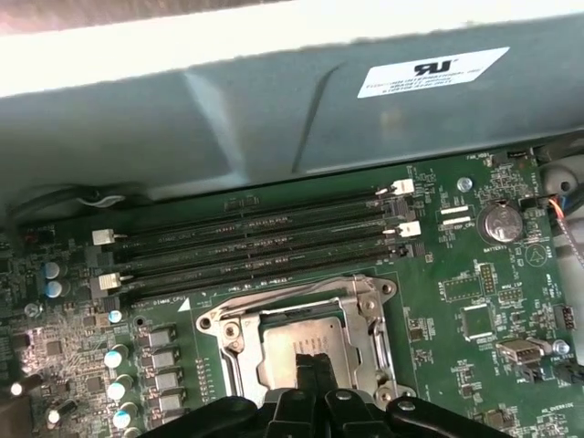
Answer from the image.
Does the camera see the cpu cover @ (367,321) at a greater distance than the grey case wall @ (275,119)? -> yes
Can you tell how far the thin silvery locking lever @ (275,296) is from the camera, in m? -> 0.181 m
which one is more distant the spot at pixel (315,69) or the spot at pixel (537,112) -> the spot at pixel (537,112)
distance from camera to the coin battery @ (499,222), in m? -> 0.187 m
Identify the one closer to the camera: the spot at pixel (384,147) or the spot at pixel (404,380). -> the spot at pixel (384,147)
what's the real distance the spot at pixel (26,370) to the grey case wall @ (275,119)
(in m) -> 0.178 m
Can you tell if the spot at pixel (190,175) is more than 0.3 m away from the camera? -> no
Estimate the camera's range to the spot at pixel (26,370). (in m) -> 0.175 m
